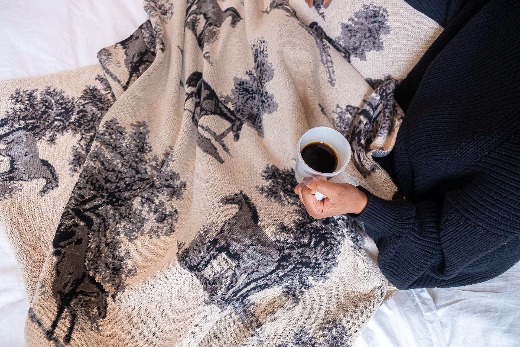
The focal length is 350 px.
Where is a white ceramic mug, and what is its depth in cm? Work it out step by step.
Position in the image: (330, 141)
Endpoints: (300, 182), (338, 131)
Size in the image = sqrt((338 - 300)^2 + (182 - 131)^2) = 64 px
True size ≈ 9.3 cm
Distance from the camera = focal length * true size / size in the image = 350 * 9.3 / 64 = 50.9 cm
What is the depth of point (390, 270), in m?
0.541
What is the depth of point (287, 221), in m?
0.561
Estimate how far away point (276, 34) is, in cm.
63.3
